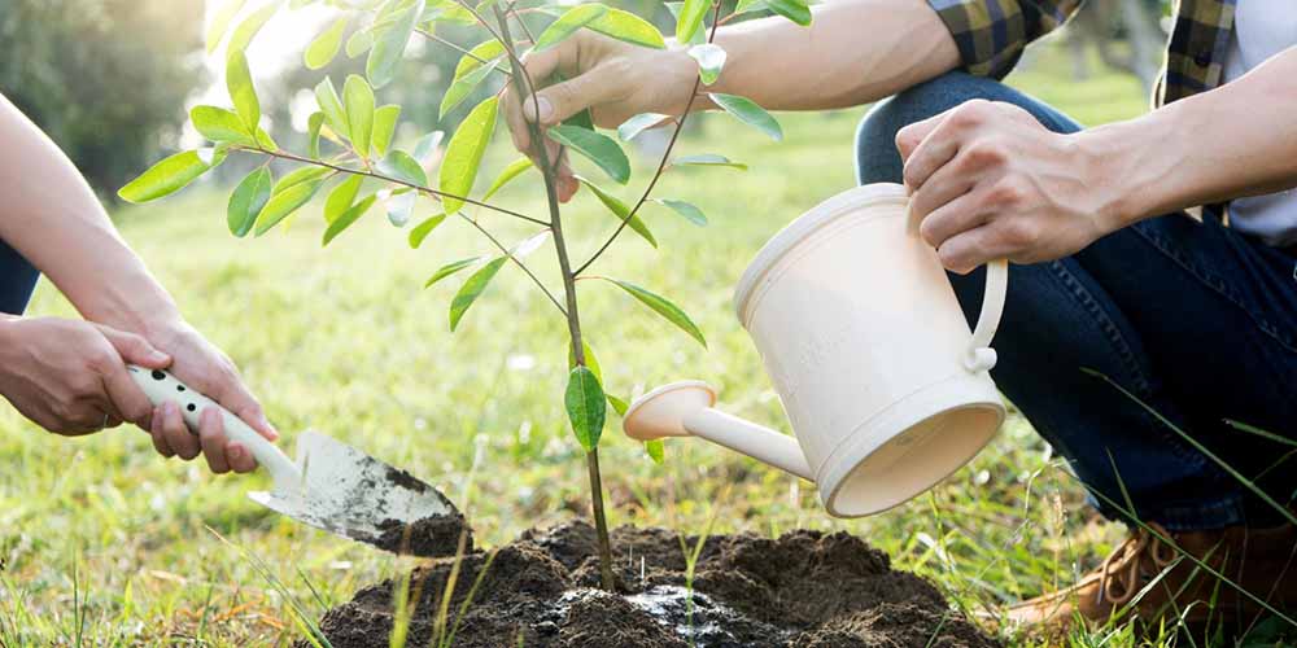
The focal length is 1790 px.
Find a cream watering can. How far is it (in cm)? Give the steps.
Position in the image: (852, 358)
Endpoints: (751, 456), (1005, 262)
Size in the image = sqrt((1005 - 751)^2 + (456 - 262)^2) = 320 px
Real size: about 17.5 cm
Distance from the camera = focal length * real size / size in the image = 1790 * 17.5 / 320 = 97.9 cm
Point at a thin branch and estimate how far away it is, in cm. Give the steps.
Position in the image: (389, 180)
Endpoints: (234, 147), (547, 224)
Size in the image = sqrt((547 - 234)^2 + (224 - 147)^2) = 322 px
Real size: about 18.4 cm
Distance from the camera = focal length * real size / size in the image = 1790 * 18.4 / 322 = 102.3 cm
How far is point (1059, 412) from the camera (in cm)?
124.0
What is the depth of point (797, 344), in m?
0.996
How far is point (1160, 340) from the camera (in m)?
1.209
